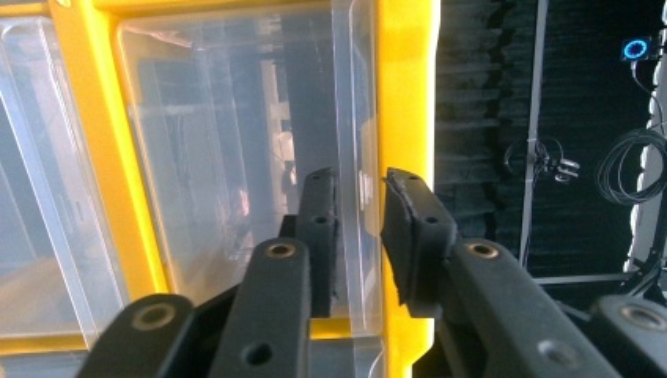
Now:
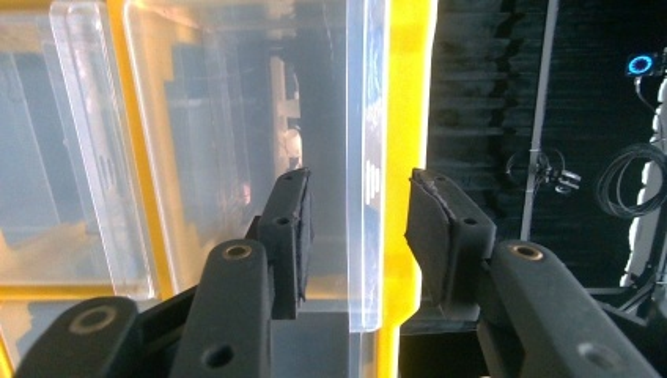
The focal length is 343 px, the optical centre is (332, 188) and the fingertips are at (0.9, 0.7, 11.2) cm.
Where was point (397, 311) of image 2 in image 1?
[408, 350]
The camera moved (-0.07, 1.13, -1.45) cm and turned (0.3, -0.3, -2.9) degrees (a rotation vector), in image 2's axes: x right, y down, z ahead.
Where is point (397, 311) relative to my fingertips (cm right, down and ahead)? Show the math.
Same point in image 1: (408, 350)
Lens distortion: small
Without the rotation = (408, 350) rotated by (-0.3, 0.3, 2.9) degrees = (402, 356)
Disparity in y = 356 − 311 = 45 px
Pixels from centre = 356 − 188 = 168 px
Depth = (focal length × move down − pixels from centre × move ahead) ÷ disparity = (343 × 1.13 − 168 × (-1.45)) ÷ 45 = (387.59 − (-243.6)) ÷ 45 = 631.19 ÷ 45 = 14.0 cm
Right of the camera = (x − centre x) × depth ÷ focal length = (397 − 332) × 14.0 ÷ 343 = 2.7 cm
Down from the camera = (y − centre y) × depth ÷ focal length = (311 − 188) × 14.0 ÷ 343 = 5.0 cm
Offset = (right, down, depth) − fingertips = (2.7, 5.0, 14.0) − (0.9, 0.7, 11.2) = (1.8, 4.3, 2.8) cm
Between the fingers? no
